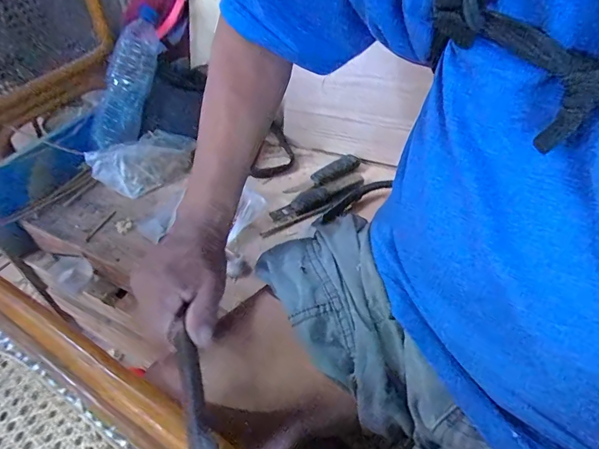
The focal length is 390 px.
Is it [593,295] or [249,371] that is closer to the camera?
[593,295]

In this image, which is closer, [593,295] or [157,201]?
[593,295]

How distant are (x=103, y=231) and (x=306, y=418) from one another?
43.4 cm

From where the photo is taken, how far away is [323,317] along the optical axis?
1.038 feet

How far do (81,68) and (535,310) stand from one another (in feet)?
3.17

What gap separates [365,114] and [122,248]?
445 mm

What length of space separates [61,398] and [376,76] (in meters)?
0.60

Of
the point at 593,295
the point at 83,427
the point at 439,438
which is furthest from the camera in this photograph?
the point at 83,427

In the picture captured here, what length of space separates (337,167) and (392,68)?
183mm

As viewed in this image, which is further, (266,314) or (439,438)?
(266,314)

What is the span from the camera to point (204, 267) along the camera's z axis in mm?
324

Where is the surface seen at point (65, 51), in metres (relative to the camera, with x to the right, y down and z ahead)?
(-0.549, -0.405, 0.905)

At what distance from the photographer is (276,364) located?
323 mm

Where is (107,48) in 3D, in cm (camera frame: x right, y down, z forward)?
(-42.5, -39.0, 85.6)

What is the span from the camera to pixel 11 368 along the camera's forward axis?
33.9 cm

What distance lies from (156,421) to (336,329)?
0.15 m

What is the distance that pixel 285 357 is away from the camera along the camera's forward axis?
1.077 ft

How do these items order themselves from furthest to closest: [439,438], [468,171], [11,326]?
[11,326]
[439,438]
[468,171]

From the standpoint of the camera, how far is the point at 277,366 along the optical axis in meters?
0.32

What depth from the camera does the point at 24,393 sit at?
323 millimetres

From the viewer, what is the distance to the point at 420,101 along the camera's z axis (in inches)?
25.95

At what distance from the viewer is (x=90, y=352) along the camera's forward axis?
1.097 ft

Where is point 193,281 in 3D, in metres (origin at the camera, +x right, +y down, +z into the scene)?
(-0.086, 0.046, 0.317)
